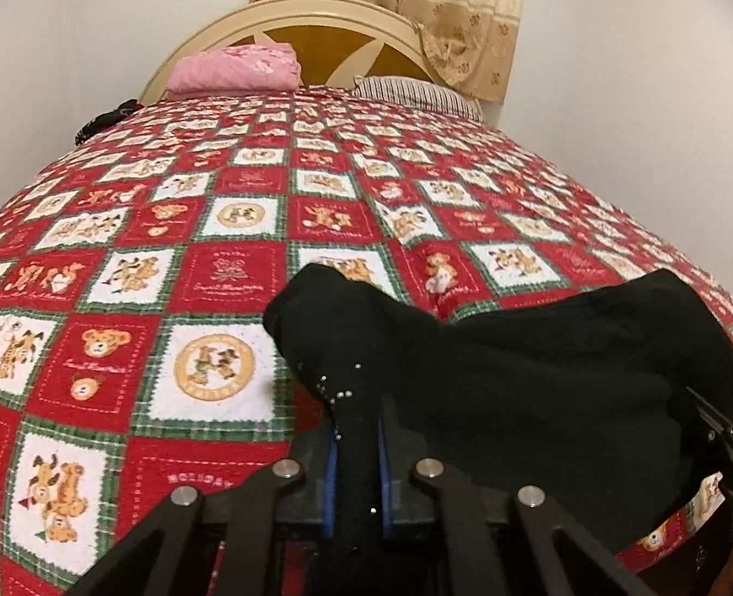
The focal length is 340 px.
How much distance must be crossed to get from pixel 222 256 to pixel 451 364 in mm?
196

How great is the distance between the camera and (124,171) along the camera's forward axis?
0.395m

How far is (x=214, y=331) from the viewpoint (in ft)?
0.638

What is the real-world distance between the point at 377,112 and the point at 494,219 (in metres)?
0.712

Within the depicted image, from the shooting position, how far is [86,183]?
35.8 cm

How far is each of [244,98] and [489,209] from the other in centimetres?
100.9

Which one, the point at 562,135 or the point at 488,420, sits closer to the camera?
the point at 488,420

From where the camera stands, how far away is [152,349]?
0.174 metres

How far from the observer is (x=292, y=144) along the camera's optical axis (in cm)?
50.1

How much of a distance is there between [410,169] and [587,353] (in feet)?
1.272

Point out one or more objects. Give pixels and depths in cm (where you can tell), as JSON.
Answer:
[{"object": "folded pink cloth", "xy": [234, 70], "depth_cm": 97.6}, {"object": "headboard", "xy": [312, 18]}, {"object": "striped pillow", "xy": [415, 92], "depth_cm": 121.7}]

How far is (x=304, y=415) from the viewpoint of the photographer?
0.530 ft

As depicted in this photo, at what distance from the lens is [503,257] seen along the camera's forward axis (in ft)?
0.985

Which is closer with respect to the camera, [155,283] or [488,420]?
[488,420]

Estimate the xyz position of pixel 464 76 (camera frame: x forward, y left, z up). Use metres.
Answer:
(1.402, -0.510, 1.147)

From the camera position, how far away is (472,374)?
0.167 meters

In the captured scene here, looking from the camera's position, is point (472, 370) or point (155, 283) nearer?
point (472, 370)

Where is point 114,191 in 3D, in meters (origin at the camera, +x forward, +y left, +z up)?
(0.341, 0.337, 0.152)
